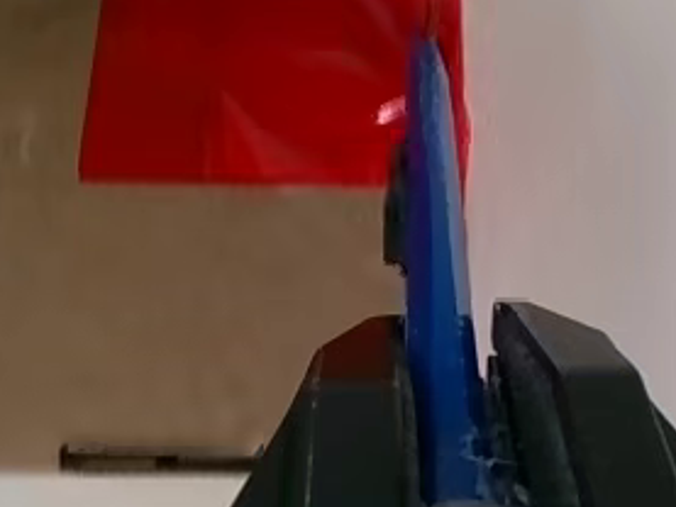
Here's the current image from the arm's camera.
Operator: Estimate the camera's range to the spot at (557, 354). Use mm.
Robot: 78
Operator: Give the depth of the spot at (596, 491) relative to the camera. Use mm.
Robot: 64
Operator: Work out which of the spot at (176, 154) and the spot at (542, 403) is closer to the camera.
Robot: spot at (542, 403)
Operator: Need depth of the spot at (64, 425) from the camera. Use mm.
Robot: 143
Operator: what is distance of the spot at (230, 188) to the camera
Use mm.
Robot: 151
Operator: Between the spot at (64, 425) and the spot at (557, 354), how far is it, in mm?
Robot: 88
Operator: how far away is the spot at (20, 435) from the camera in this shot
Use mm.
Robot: 142
